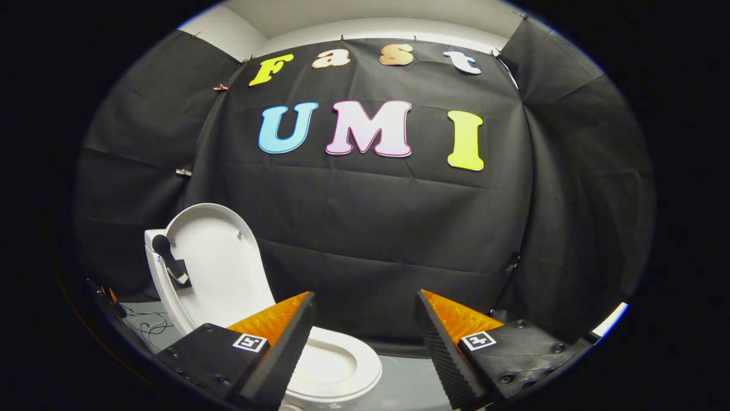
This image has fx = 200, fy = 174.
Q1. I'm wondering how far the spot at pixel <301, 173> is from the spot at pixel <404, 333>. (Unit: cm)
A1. 92.1

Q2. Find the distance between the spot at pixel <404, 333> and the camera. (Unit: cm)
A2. 69.4

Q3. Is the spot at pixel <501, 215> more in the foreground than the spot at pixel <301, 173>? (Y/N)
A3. Y.

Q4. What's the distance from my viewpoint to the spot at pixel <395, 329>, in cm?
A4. 70.3

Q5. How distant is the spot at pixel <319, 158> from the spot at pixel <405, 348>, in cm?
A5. 105.6

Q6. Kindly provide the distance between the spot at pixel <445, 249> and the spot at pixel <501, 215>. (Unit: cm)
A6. 28.9

